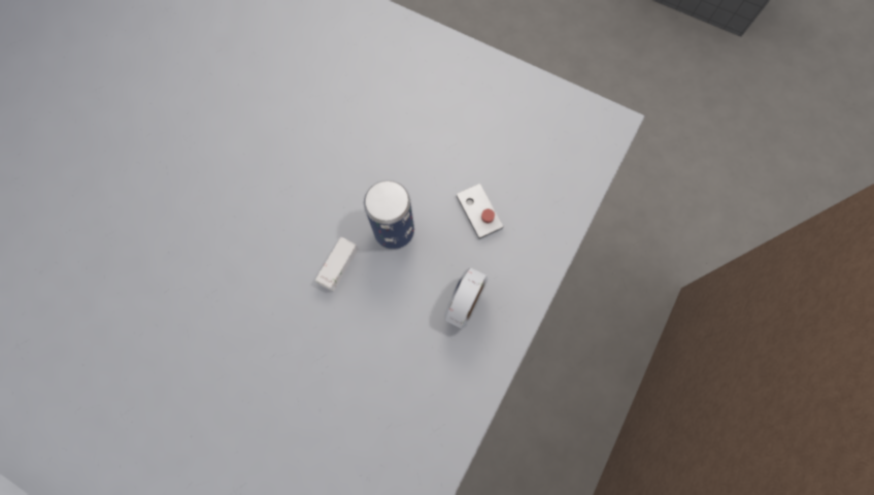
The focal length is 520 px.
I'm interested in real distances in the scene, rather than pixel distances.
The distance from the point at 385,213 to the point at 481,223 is 18.1 cm.
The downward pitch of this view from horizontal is 72°.
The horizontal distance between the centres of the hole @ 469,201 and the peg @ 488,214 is 3.9 cm.
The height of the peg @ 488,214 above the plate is 1.1 cm.
